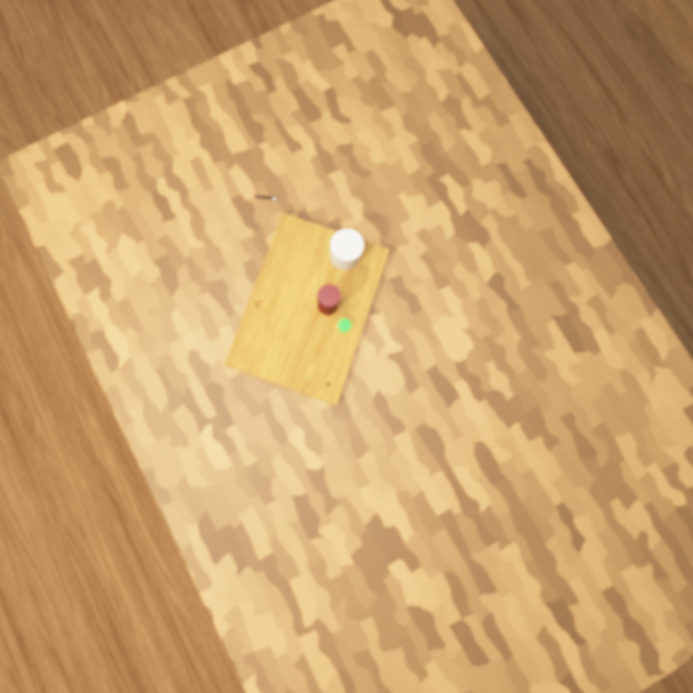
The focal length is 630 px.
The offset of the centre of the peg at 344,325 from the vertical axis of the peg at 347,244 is 4 inches.
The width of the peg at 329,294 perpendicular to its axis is 1 inch.
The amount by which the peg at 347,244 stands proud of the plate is 2 inches.
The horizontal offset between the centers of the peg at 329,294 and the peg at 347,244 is 3 inches.
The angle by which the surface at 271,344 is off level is 0°.
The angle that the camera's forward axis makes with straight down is 8°.
